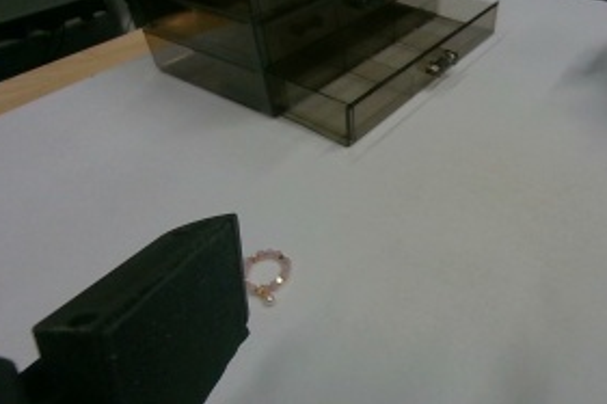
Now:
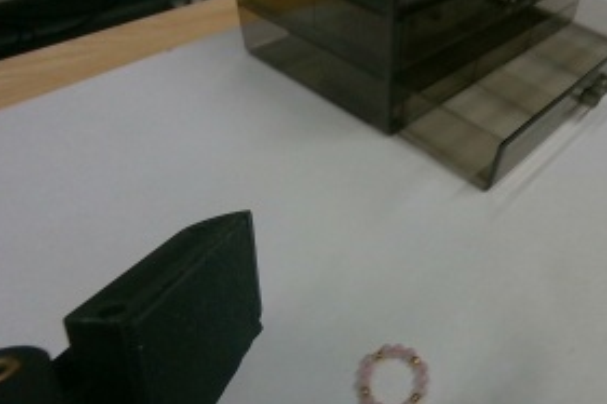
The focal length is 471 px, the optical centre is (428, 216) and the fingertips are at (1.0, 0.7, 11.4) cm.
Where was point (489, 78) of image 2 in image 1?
[361, 67]
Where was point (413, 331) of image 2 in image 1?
[284, 241]
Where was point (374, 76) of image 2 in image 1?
[252, 71]
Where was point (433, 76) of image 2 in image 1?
[304, 67]
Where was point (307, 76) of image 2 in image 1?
[210, 83]
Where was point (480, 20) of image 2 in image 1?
[339, 20]
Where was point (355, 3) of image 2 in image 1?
[235, 20]
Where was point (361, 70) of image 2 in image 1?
[244, 69]
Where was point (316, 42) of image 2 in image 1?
[213, 54]
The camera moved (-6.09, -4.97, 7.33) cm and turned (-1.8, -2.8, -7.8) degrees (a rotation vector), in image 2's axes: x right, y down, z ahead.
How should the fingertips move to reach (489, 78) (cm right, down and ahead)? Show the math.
Match in image 1: (361, 67)
Lens distortion: small
Corrected for the turn = (361, 67) rotated by (1.8, 2.8, 7.8) degrees = (406, 45)
Disparity in x = 406 - 489 = -83 px
Pixels from centre = 406 - 428 = -22 px
Depth = (focal length · move right - pixels from centre · move ahead) / disparity = (471 · (-6.09) - (-22) · 7.33) / (-83) = (-2868.39 - (-161.26)) / (-83) = -2707.13 / (-83) = 32.6 cm
Right of the camera = (x - centre x) · depth / focal length = (489 - 428) · 32.6 / 471 = 4.2 cm
Down from the camera = (y - centre y) · depth / focal length = (78 - 216) · 32.6 / 471 = -9.6 cm
Offset = (right, down, depth) - fingertips = (4.2, -9.6, 32.6) - (1.0, 0.7, 11.4) = (3.2, -10.3, 21.2) cm
If I closed now, would that point be between the fingertips? no
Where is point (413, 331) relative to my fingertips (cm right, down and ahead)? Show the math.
Match in image 1: (284, 241)
Lens distortion: small
Corrected for the turn = (284, 241) rotated by (1.8, 2.8, 7.8) degrees = (308, 208)
Disparity in y = 208 - 331 = -123 px
Pixels from centre = 208 - 216 = -8 px
Depth = (focal length · move down - pixels from centre · move ahead) / disparity = (471 · (-4.97) - (-8) · 7.33) / (-123) = (-2340.87 - (-58.64)) / (-123) = -2282.23 / (-123) = 18.6 cm
Right of the camera = (x - centre x) · depth / focal length = (413 - 428) · 18.6 / 471 = -0.6 cm
Down from the camera = (y - centre y) · depth / focal length = (331 - 216) · 18.6 / 471 = 4.5 cm
Offset = (right, down, depth) - fingertips = (-0.6, 4.5, 18.6) - (1.0, 0.7, 11.4) = (-1.6, 3.8, 7.2) cm
If I closed now, would that point be between the fingertips? no
